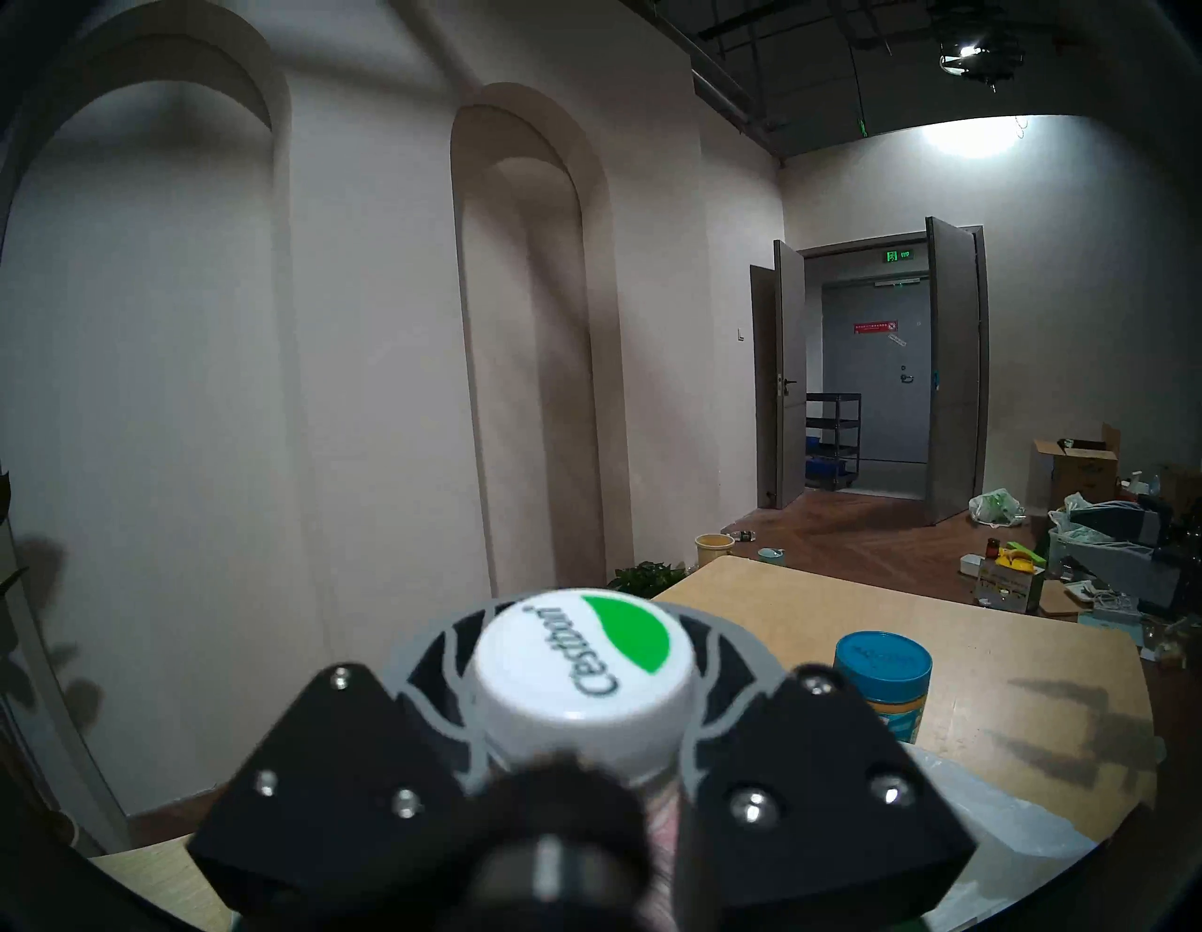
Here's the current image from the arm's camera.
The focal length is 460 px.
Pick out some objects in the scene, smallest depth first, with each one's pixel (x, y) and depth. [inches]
1. blue lidded jar: [891, 671], 12.0 in
2. cardboard box: [1006, 588], 68.7 in
3. green potted plant: [647, 579], 81.3 in
4. yellow bucket: [710, 547], 90.1 in
5. white plastic bag: [998, 508], 112.6 in
6. grey door: [955, 310], 113.3 in
7. grey door: [789, 267], 144.3 in
8. grey door: [765, 317], 148.0 in
9. grey door: [876, 342], 206.6 in

